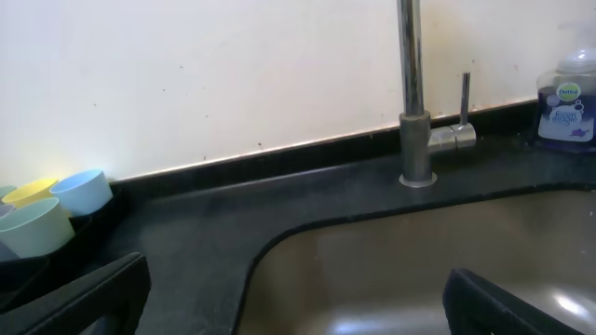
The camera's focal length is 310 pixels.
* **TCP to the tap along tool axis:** 29.2 cm
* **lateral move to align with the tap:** 12.8 cm to the right
